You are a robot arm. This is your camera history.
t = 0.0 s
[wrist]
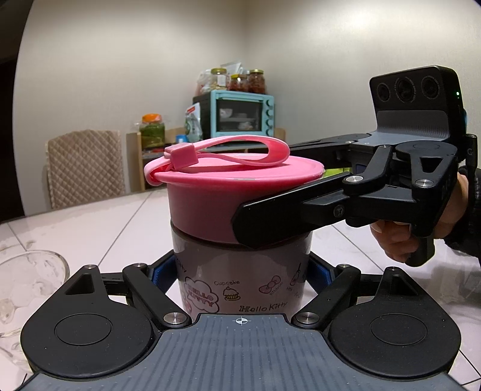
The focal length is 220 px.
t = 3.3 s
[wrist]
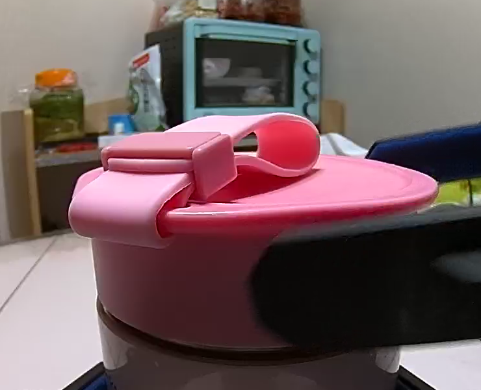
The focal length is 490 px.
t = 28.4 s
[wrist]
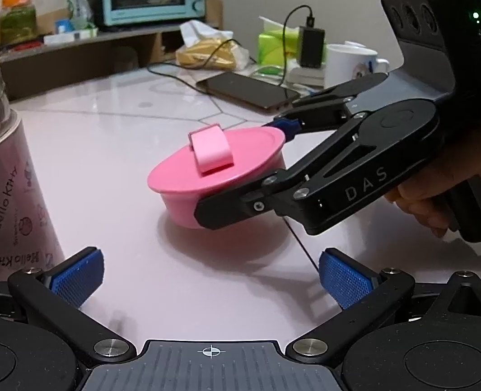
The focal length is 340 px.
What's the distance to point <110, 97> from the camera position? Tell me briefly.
In camera coordinates, point <110, 97> has a depth of 483 millimeters.
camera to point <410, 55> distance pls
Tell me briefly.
Point <410, 55> appears at a camera distance of 173 millimeters.
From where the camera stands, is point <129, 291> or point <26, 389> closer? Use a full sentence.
Of point <129, 291> and point <26, 389>, the camera is closer to point <26, 389>.
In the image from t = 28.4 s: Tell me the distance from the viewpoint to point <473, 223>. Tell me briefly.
The depth of point <473, 223> is 181 millimeters.
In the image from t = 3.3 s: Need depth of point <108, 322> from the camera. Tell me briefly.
In camera coordinates, point <108, 322> has a depth of 107 millimeters.
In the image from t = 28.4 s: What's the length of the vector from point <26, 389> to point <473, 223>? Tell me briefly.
The distance separating point <26, 389> and point <473, 223> is roughly 231 millimeters.
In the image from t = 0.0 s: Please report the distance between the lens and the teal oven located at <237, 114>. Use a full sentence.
Along the camera's viewing axis, the teal oven located at <237, 114> is 1198 millimeters out.
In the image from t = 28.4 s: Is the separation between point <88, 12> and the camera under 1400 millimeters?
Yes.
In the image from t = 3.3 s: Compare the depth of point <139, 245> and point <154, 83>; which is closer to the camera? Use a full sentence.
Of point <139, 245> and point <154, 83>, nearest the camera position is point <139, 245>.
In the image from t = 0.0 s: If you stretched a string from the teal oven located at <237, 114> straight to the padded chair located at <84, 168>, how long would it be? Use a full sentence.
A string stretched from the teal oven located at <237, 114> to the padded chair located at <84, 168> would measure 855 millimeters.
